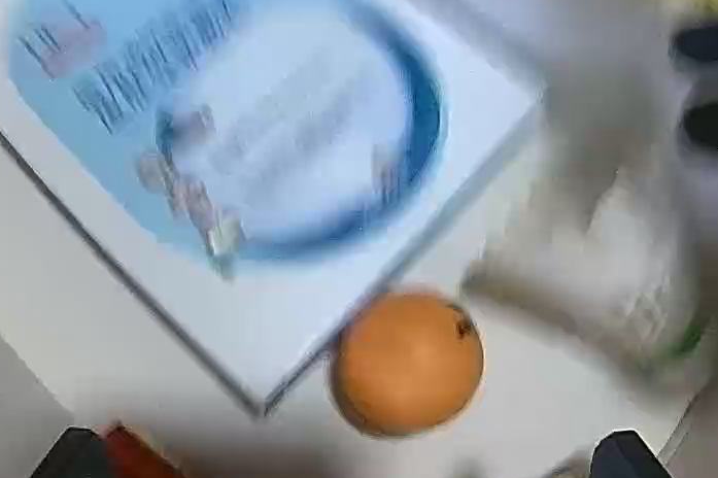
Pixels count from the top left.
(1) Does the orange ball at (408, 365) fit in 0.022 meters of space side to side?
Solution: no
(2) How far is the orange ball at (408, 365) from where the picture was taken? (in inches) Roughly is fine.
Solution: Approximately 7 inches.
